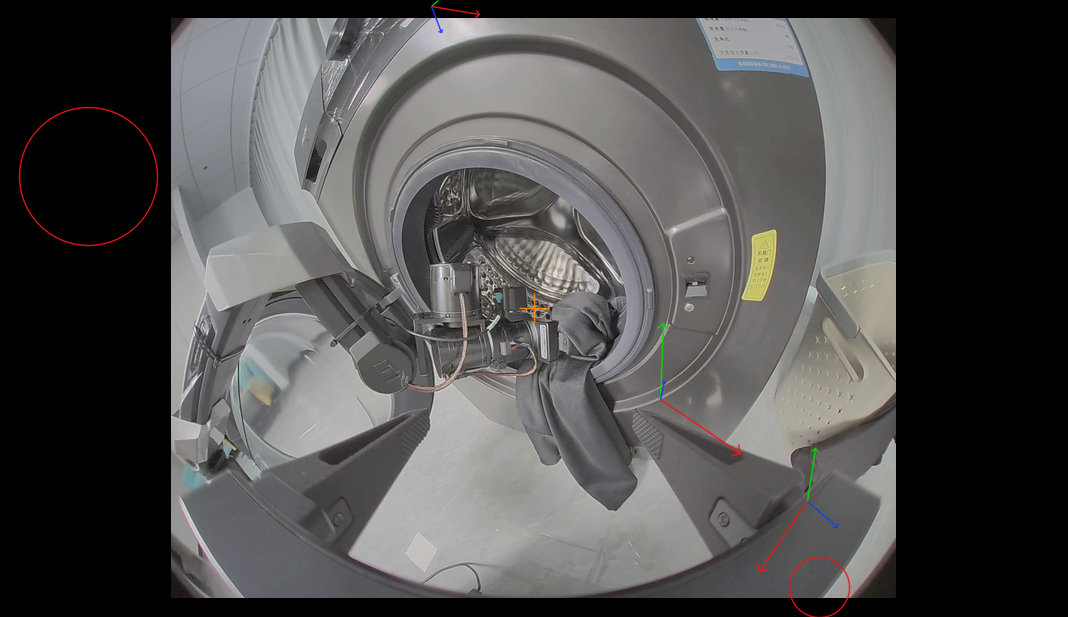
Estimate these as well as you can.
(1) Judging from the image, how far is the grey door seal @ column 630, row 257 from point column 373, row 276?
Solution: 38.7 centimeters
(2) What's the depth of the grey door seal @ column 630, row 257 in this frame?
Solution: 15.0 centimeters
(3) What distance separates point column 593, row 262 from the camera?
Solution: 48.0 centimeters
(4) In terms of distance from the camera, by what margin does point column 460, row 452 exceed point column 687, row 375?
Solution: 39.0 centimeters
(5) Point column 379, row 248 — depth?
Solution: 28.0 centimeters
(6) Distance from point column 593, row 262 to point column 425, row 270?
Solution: 34.9 centimeters
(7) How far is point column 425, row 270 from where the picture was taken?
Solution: 31.4 centimeters
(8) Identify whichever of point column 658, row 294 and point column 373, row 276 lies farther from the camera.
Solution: Point column 373, row 276
